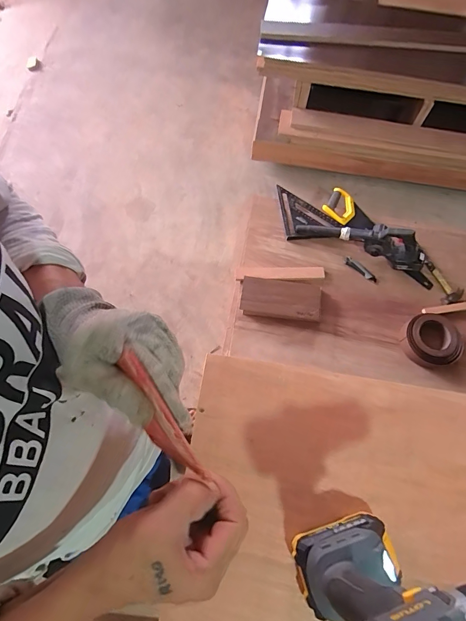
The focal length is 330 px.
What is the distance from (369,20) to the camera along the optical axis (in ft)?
4.644

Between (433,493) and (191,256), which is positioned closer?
(433,493)

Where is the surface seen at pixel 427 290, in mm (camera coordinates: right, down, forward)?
(764, -80, 1299)

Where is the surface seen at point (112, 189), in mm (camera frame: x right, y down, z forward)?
(-597, -602, 1668)

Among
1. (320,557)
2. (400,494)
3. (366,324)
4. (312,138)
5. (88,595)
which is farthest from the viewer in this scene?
(312,138)

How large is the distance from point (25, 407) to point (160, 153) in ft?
5.579

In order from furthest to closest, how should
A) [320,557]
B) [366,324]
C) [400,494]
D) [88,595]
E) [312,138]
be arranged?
[312,138] → [366,324] → [400,494] → [320,557] → [88,595]

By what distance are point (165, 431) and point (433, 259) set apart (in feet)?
4.688

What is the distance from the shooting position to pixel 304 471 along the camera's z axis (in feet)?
1.455

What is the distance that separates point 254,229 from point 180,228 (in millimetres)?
392

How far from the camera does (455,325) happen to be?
4.131ft

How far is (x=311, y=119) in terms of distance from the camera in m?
1.493

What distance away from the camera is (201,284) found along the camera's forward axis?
1.520 metres

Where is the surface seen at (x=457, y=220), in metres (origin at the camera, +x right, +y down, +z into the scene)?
(1.053, -0.423, 1.551)

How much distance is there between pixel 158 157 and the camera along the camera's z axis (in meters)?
1.690

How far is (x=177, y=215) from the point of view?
1.609 metres

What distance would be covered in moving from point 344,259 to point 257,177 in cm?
64.6

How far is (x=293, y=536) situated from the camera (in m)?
0.412

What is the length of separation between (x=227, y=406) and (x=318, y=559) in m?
0.200

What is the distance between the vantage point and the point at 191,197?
160.6 centimetres

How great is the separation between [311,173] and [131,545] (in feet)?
5.610

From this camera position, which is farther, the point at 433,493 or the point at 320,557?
the point at 433,493

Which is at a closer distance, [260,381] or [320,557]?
[320,557]
